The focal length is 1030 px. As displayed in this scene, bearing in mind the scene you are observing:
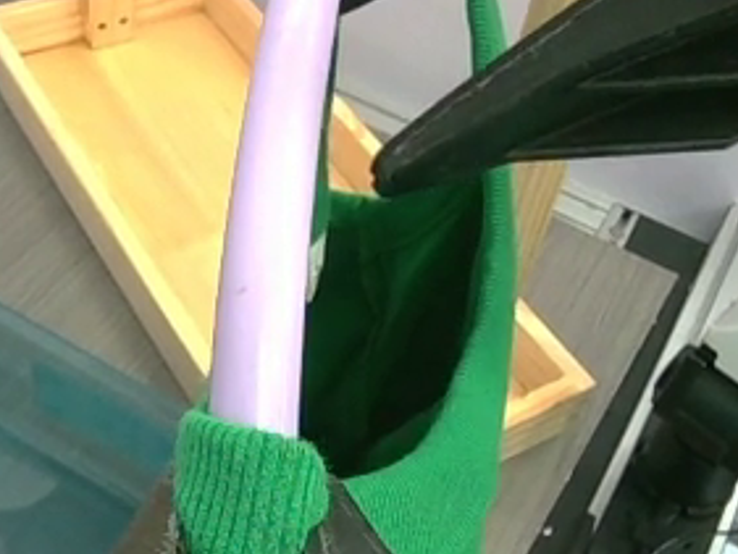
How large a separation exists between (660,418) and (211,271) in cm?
34.3

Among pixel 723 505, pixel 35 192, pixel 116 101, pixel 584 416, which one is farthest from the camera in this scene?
pixel 116 101

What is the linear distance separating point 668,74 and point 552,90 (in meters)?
0.021

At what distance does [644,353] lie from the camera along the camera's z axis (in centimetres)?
81.1

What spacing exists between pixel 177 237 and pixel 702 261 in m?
0.440

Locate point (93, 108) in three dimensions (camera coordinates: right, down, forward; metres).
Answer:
(-0.243, -0.147, 0.903)

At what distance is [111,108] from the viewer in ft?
2.973

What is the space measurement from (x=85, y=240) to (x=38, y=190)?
0.071 m

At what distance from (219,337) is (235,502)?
2.1cm

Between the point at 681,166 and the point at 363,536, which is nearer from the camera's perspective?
the point at 363,536

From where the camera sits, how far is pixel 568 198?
3.114 ft

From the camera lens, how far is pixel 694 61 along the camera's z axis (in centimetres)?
18.0

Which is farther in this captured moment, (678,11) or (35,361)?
(35,361)

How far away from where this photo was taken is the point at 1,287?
75.8 cm

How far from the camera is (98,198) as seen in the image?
766 millimetres

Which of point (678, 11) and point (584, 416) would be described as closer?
point (678, 11)

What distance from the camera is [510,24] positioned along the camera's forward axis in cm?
93.5

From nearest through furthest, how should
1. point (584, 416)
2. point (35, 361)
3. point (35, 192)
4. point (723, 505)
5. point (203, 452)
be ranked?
point (203, 452), point (35, 361), point (723, 505), point (584, 416), point (35, 192)

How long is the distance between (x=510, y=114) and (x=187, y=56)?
83.8 centimetres

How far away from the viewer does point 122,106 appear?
911mm

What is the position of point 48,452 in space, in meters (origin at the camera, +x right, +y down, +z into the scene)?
(-0.213, 0.117, 0.662)

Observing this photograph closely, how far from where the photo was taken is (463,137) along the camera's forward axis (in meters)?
0.179

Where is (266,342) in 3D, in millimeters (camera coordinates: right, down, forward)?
(-12, 8, 117)
